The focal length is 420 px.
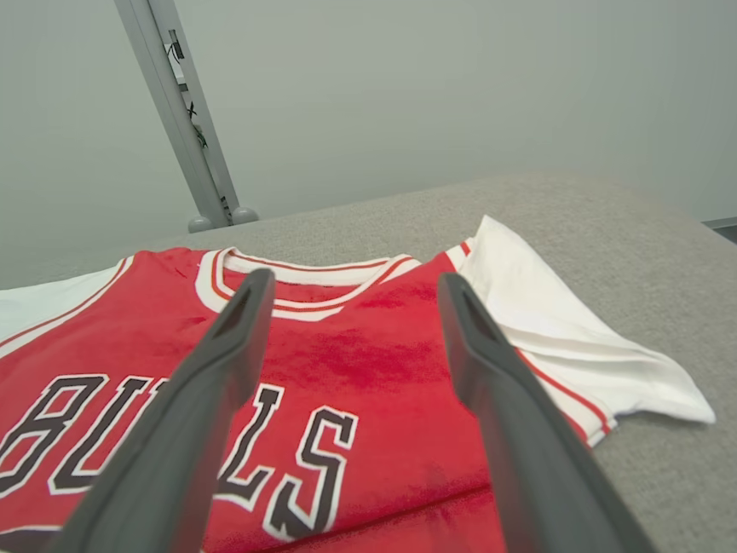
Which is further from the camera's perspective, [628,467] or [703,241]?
[703,241]

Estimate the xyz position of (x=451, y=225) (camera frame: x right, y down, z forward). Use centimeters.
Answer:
(6.3, -3.9, 31.7)

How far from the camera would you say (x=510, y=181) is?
0.381m

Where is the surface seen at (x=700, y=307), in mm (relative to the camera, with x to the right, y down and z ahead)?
(181, 17, 226)

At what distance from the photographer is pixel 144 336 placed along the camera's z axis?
0.748ft

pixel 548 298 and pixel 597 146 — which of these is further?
pixel 597 146

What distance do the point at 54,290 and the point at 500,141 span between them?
1.933ft

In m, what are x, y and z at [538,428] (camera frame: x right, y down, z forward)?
(0.028, 0.025, 0.070)

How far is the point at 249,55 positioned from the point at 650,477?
58.7cm

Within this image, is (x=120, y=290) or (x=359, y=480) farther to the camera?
(x=120, y=290)

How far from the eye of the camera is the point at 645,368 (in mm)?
187

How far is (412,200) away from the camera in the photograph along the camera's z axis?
14.54 inches

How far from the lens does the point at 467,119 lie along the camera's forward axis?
61.1cm

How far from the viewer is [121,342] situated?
0.223 meters

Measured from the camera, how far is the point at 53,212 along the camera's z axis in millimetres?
602

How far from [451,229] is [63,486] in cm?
26.4

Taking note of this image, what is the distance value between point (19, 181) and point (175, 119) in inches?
9.77

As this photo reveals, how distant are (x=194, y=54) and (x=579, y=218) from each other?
504 mm

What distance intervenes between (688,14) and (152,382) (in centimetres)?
76.0

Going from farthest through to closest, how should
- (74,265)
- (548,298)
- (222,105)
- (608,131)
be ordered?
(608,131) > (222,105) > (74,265) > (548,298)

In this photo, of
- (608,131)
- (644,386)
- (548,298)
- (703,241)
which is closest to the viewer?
(644,386)

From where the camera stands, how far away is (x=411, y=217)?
13.22 inches

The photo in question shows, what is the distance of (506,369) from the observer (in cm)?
8.0
